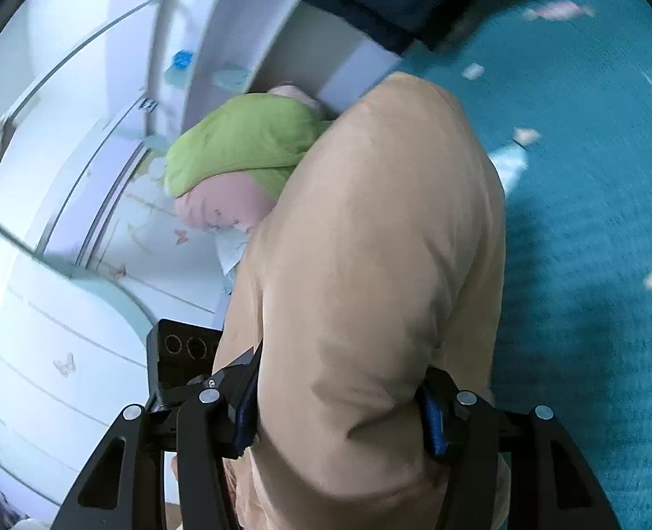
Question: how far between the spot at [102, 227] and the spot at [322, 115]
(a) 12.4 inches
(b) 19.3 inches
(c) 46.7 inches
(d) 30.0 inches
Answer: c

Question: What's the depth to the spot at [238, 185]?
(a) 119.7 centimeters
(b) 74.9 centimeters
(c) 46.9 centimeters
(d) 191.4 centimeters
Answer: b

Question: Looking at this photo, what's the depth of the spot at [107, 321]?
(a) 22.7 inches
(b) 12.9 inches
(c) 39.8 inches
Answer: c

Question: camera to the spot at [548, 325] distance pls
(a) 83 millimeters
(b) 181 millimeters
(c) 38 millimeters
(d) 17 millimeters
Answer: b

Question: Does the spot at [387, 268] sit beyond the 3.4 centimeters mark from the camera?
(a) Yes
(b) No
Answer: a

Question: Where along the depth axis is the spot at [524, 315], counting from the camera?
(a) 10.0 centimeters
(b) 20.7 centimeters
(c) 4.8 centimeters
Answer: b

